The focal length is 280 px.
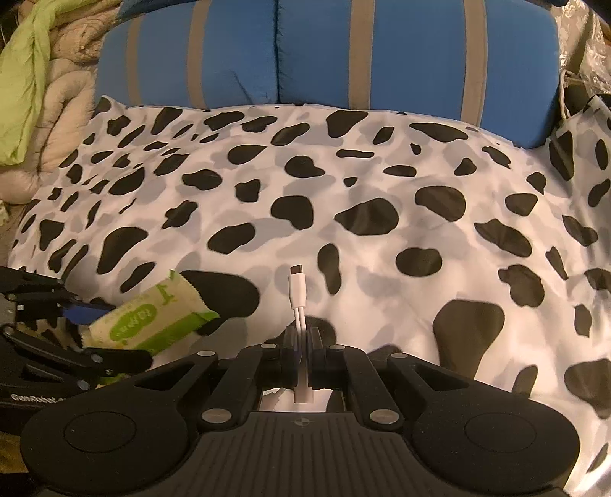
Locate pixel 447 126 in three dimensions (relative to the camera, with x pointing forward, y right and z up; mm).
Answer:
(432, 269, 256)

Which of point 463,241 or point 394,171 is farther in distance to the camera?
point 394,171

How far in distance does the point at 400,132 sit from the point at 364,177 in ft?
0.465

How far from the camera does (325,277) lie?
11.70 inches

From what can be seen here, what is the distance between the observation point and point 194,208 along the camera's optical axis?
0.387 meters

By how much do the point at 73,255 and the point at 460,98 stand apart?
73.2 cm

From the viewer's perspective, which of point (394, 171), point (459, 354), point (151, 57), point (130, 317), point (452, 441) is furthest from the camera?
point (151, 57)

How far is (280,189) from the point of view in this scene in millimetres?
404

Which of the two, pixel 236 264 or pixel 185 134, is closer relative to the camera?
pixel 236 264

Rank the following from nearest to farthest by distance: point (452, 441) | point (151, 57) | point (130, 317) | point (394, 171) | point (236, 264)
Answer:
point (452, 441), point (130, 317), point (236, 264), point (394, 171), point (151, 57)

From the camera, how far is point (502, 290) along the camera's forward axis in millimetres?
240

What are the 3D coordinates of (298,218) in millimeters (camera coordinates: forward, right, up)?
(359, -4, 60)

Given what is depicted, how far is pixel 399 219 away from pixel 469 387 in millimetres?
294

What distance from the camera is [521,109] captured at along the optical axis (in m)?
0.354

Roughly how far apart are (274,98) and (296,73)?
0.275 ft

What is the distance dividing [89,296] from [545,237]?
63.9 cm

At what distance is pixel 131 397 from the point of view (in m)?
0.058

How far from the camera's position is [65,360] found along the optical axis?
0.376ft

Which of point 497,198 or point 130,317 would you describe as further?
point 497,198

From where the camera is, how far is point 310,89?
51.5cm

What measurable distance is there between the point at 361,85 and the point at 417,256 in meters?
0.380

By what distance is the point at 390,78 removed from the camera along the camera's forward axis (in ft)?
1.423

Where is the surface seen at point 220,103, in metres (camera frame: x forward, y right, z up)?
(0.587, -0.193, 0.386)
